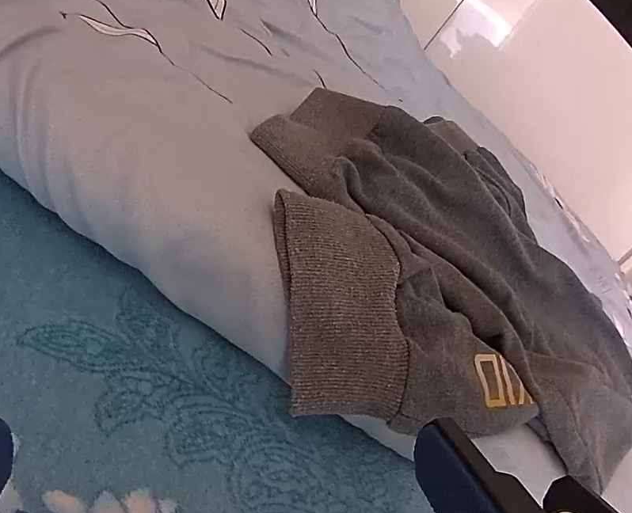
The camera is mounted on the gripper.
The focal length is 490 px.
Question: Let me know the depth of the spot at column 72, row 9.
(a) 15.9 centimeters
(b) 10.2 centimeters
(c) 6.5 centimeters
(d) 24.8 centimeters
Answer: (d) 24.8 centimeters

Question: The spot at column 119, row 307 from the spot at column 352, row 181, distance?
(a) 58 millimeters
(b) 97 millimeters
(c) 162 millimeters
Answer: (c) 162 millimeters

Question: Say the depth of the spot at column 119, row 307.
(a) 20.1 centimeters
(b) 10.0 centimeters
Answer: (a) 20.1 centimeters

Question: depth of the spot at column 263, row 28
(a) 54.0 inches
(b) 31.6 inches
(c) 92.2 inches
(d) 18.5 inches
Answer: (d) 18.5 inches

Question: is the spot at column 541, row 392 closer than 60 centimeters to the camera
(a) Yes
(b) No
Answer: (a) Yes

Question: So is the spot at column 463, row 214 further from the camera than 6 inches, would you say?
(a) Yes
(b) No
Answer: (a) Yes

